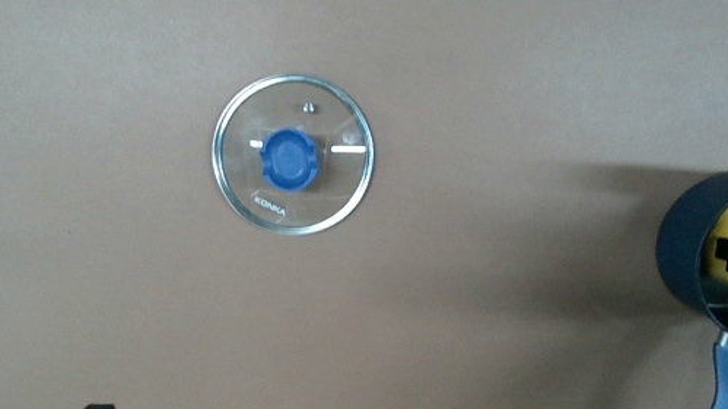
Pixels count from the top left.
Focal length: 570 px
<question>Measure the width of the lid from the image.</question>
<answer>17.2 centimetres</answer>
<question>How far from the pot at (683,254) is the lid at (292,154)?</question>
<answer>40.3 centimetres</answer>
